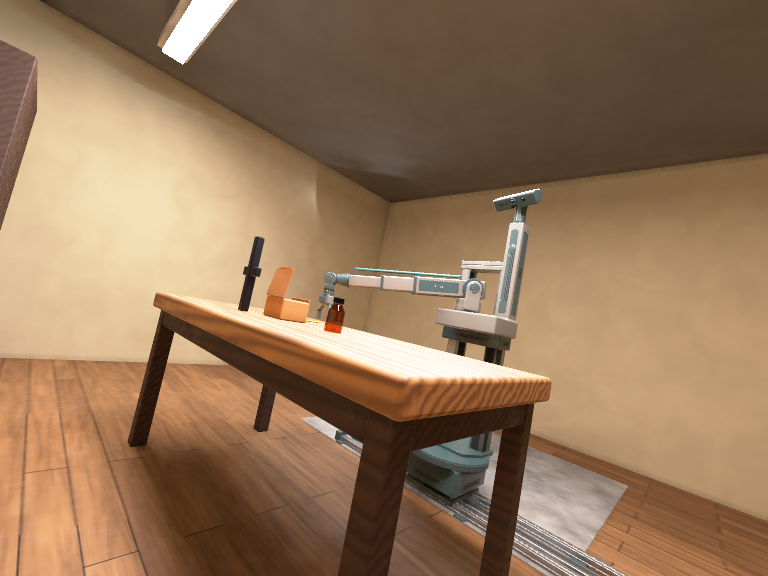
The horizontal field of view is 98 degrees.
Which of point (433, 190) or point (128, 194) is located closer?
point (128, 194)

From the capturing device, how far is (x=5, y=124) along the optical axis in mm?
1722

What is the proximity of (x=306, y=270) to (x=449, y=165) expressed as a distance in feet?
7.199

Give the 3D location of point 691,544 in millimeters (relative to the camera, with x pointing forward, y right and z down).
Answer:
(1762, 1613, 1346)

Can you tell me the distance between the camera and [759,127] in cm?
240.1

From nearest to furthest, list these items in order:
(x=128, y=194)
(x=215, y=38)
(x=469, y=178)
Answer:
(x=215, y=38), (x=128, y=194), (x=469, y=178)

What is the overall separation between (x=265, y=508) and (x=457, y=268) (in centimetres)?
350.8

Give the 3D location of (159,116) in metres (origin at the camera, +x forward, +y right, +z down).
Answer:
(3.136, -2.096, -1.601)

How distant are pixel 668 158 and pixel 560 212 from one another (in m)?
0.954

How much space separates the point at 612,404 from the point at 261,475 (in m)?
2.965

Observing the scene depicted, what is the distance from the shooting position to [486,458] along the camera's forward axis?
174.4 cm

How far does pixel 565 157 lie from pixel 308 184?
9.630 feet

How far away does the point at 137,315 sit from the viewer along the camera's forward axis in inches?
123.39

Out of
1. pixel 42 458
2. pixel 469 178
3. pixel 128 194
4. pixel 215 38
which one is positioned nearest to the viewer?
pixel 42 458

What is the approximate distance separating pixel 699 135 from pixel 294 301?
3.294m

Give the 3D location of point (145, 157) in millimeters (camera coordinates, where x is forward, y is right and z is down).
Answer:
(3084, -2190, -1198)

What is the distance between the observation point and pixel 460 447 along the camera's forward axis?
178.6 centimetres

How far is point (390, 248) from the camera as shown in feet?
17.221

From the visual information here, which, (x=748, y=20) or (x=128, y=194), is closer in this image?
(x=748, y=20)

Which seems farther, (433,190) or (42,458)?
(433,190)

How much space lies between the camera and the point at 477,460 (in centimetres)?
169.1

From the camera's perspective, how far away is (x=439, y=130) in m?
3.198

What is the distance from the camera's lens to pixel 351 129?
348.4 centimetres
